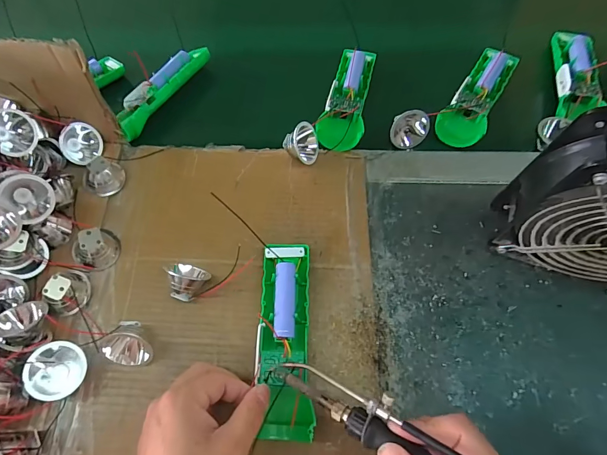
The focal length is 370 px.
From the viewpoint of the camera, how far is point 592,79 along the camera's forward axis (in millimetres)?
417

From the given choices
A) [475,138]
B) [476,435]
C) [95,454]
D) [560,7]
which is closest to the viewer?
[476,435]

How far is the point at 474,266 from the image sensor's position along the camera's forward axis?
36.8 cm

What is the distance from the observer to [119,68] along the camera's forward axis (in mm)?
440

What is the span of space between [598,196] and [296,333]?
0.23 m

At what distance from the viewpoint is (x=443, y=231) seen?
38.0 centimetres

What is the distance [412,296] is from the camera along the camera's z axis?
35.7 cm

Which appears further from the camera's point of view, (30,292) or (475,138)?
(475,138)

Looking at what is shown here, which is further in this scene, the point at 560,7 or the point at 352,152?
the point at 560,7

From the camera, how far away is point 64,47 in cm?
29.9

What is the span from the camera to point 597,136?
0.27m

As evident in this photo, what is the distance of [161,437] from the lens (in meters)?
0.22

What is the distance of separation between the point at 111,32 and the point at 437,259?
75.8 cm

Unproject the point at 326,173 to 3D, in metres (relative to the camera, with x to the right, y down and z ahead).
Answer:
(0.023, -0.057, 0.395)

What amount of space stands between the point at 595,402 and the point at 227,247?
0.34 meters

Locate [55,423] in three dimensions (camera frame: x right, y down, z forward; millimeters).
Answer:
(-202, 159, 281)

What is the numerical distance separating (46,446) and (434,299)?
1.148 feet

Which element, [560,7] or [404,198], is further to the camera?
[560,7]

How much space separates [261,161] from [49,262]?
23.3cm

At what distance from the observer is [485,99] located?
0.42 m

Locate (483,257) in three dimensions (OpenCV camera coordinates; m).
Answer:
(0.170, 0.028, 0.371)

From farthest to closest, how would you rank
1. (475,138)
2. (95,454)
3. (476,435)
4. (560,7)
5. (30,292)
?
1. (560,7)
2. (475,138)
3. (30,292)
4. (95,454)
5. (476,435)

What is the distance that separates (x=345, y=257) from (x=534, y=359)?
0.18 meters
